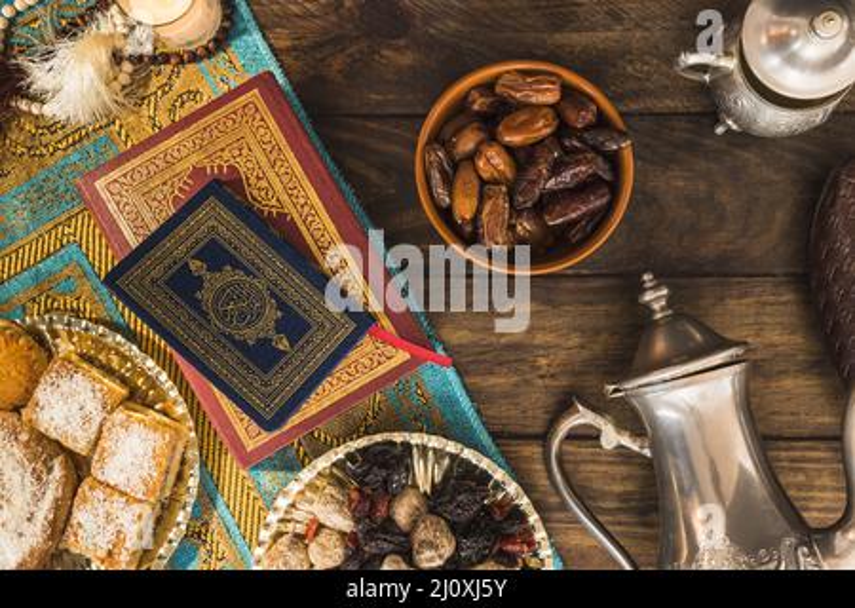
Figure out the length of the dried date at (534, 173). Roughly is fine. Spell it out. five centimetres
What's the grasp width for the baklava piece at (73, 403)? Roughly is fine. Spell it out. five centimetres
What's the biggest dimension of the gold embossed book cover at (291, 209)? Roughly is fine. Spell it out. twenty-one centimetres
